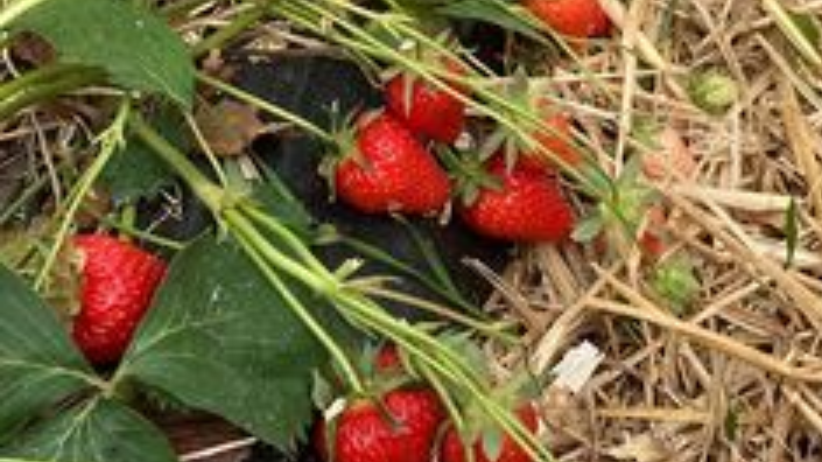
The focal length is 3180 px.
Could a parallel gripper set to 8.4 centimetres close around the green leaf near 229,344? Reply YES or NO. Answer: YES.
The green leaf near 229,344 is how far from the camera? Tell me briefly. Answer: Measured from the camera, the green leaf near 229,344 is 90.4 centimetres away.
